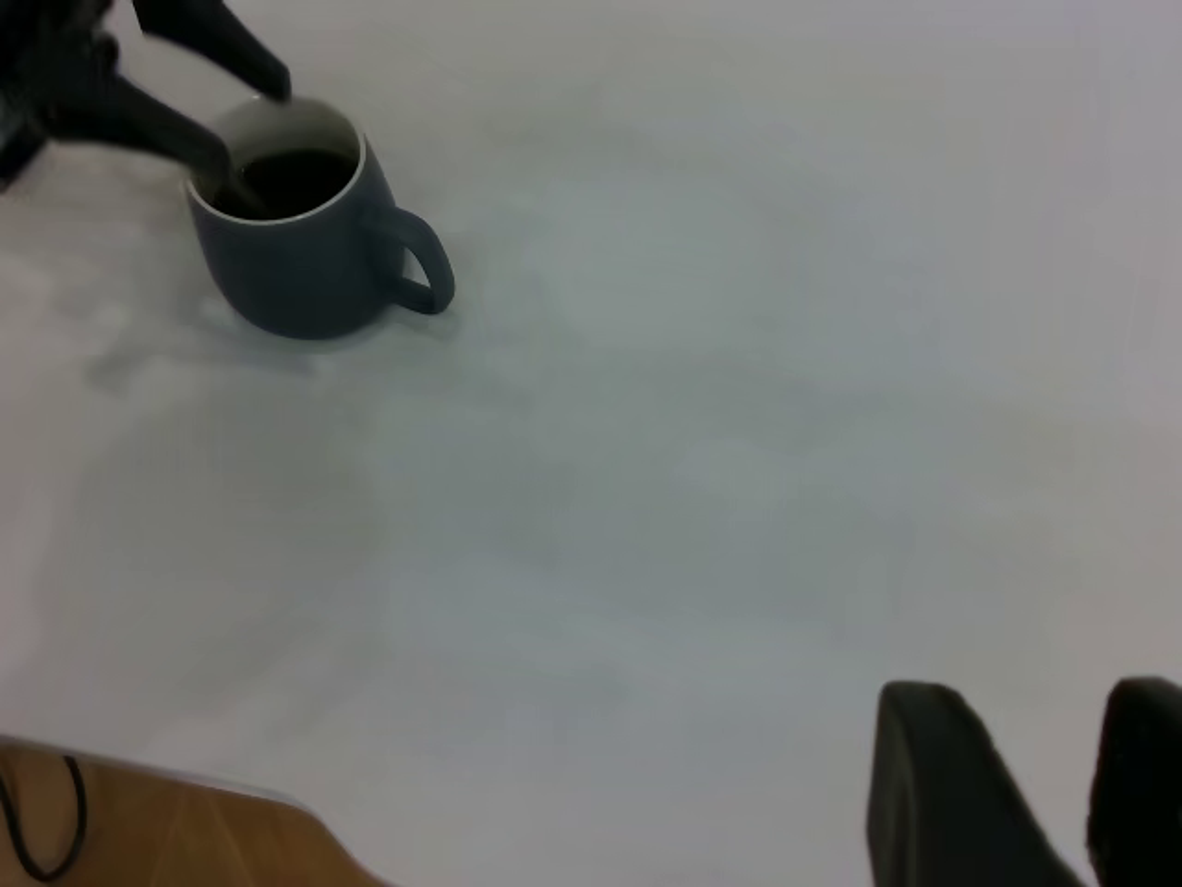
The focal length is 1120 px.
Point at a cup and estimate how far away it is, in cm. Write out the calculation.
Pixel: (318, 272)
Edge pixels: (222, 292), (383, 175)
Size in the image = √((383 − 222)² + (292 − 175)²) = 199 px
Physical size ≈ 9.7 cm
Depth = focal length × physical size ÷ size in the image = 1120 × 9.7 ÷ 199 = 54.6 cm
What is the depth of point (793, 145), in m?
0.65
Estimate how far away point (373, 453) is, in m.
0.54
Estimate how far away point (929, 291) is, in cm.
59.5
